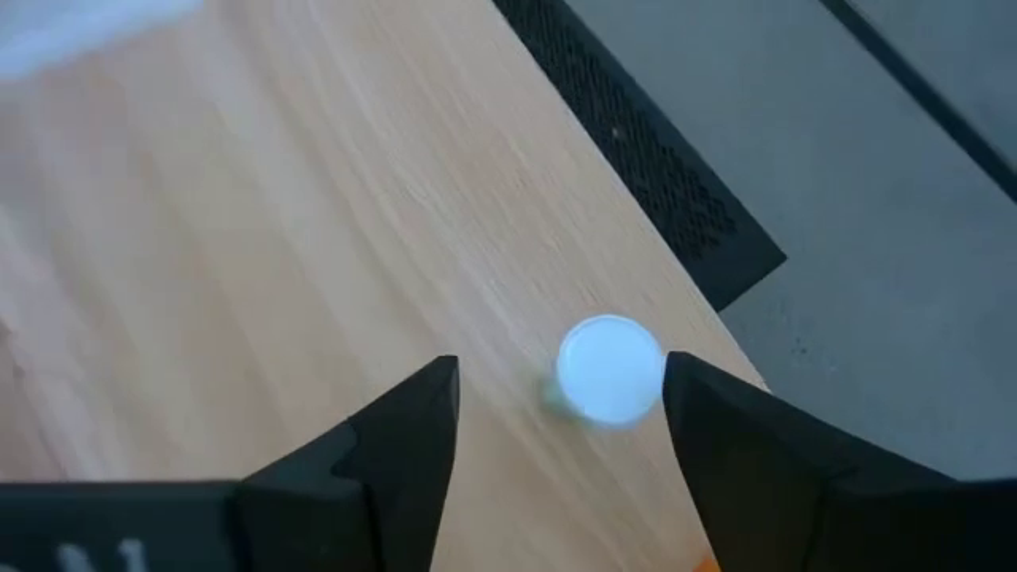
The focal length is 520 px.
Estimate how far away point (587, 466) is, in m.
0.173
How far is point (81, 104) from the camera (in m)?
0.196
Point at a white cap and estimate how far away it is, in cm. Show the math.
Location: (609, 378)
Endpoints: (606, 424), (613, 315)
Apparent size = √((613 − 606)² + (424 − 315)²) = 109 px
Real size ≈ 2.6 cm
Distance = focal length × real size / apparent size = 520 × 2.6 / 109 = 12.4 cm
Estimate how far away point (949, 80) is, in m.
1.453
